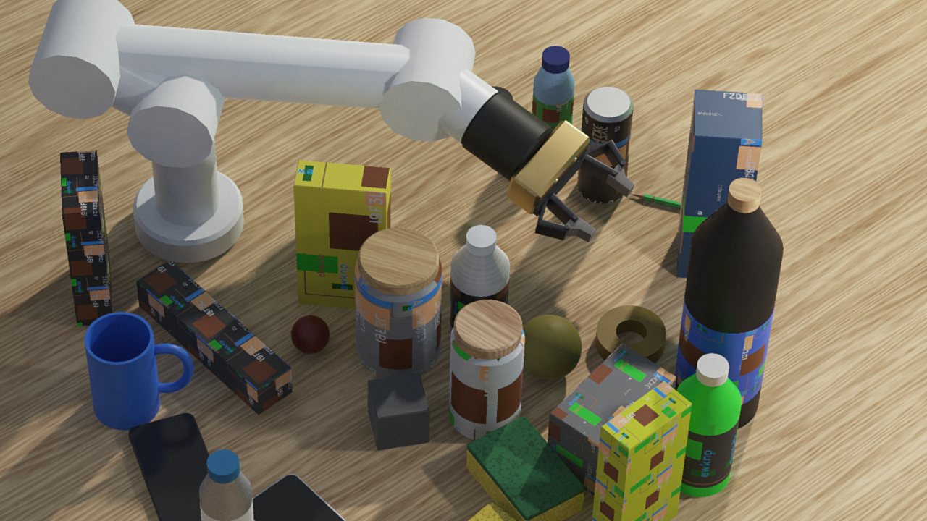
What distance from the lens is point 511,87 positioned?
9.852ft

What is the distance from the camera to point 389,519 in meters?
2.600

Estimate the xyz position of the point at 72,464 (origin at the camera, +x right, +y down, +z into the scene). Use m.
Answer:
(-0.387, 0.202, 2.638)

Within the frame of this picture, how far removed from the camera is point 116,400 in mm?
2632

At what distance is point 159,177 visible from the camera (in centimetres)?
276.3

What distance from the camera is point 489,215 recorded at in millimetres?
2871

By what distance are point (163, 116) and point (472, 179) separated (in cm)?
39.8

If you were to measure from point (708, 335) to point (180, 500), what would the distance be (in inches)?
21.20

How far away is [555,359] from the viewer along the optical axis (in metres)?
2.675

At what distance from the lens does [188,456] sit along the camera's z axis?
263.7cm

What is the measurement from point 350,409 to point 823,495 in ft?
1.578

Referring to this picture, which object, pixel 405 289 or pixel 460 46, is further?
pixel 460 46

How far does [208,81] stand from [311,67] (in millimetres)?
107

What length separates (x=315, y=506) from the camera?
8.527 ft

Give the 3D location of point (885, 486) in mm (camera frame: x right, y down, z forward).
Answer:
(418, 224, 2638)

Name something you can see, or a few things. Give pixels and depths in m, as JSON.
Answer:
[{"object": "sponge", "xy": [524, 474], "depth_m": 2.594}]
